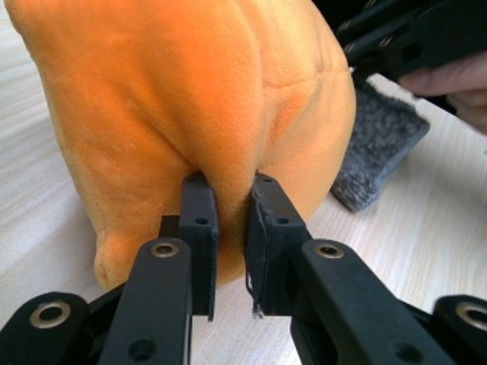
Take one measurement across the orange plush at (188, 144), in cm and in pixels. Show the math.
Actual size ≈ 9.9 cm
Endpoints: (60, 144), (347, 144)
Size in the image = 347 − 60 = 287 px
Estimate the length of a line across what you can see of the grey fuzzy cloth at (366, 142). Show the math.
Actual size ≈ 6.5 cm
Endpoints: (331, 190), (398, 101)
Size in the image = √((398 − 331)² + (190 − 101)²) = 111 px
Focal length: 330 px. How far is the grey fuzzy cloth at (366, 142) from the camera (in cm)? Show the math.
Depth = focal length × actual size ÷ size in the image = 330 × 6.5 ÷ 111 = 19.3 cm
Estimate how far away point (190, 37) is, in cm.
9.5
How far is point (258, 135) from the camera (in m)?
0.089
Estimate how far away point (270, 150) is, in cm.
10.0
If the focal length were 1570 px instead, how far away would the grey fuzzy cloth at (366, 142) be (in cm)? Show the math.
Depth = focal length × actual size ÷ size in the image = 1570 × 6.5 ÷ 111 = 91.9 cm
